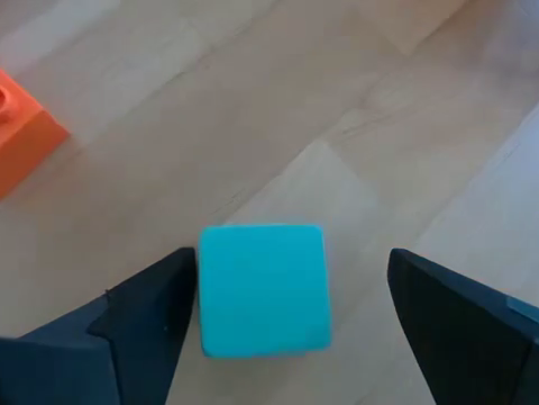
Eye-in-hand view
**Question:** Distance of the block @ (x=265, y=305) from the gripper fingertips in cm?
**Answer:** 3.0 cm

